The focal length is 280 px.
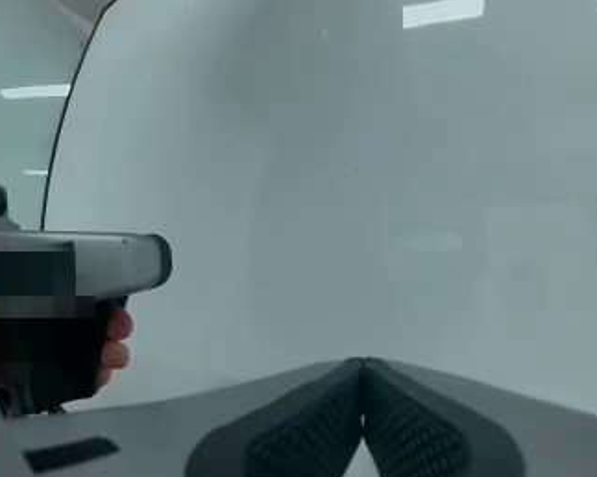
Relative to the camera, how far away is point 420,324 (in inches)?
6.03

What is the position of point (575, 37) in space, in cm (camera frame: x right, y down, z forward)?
(19.4, -14.8, 11.0)

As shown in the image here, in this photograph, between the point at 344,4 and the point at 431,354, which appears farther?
the point at 344,4

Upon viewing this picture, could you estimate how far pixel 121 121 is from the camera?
359mm

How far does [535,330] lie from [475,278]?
48mm

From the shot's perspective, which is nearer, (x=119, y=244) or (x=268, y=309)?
(x=119, y=244)

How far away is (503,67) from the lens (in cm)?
13.8

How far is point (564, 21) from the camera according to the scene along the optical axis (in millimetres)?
113

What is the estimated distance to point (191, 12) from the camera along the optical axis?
0.31m

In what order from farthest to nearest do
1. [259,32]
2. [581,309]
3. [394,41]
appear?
1. [259,32]
2. [394,41]
3. [581,309]

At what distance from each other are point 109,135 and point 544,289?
516 millimetres

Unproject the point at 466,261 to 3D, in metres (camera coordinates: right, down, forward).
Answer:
(0.097, 0.015, 0.143)

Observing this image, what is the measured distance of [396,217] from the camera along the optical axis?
16.6 cm

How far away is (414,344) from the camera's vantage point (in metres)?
0.15

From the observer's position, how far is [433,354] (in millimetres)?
148

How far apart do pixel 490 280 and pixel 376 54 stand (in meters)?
0.18

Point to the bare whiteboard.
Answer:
[507,156]

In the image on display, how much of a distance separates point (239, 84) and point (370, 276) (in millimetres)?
216
